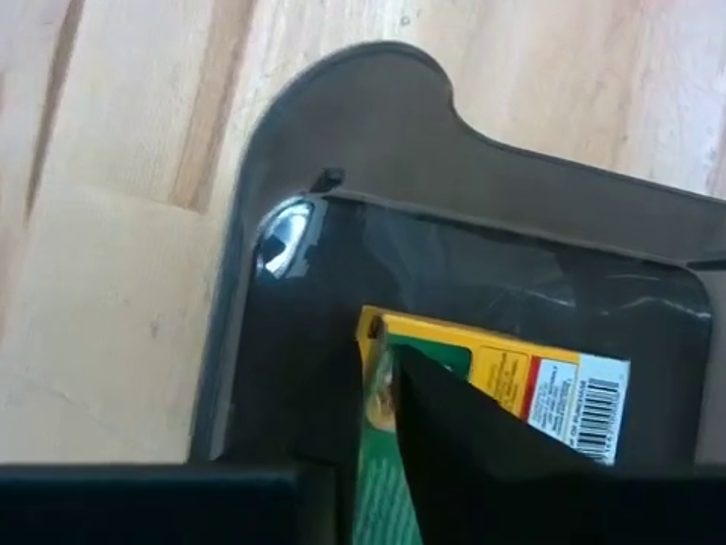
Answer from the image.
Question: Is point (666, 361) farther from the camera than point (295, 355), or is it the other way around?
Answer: point (666, 361)

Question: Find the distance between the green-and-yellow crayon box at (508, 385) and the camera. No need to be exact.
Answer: 12 cm

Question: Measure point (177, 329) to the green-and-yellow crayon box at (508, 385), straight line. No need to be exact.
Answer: 10 cm

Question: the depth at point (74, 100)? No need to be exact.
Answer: 14 cm

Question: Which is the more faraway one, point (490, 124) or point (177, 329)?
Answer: point (490, 124)

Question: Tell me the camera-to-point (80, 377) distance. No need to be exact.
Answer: 14 cm

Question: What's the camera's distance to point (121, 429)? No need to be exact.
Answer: 14 cm

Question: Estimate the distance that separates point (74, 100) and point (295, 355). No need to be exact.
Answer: 10 cm

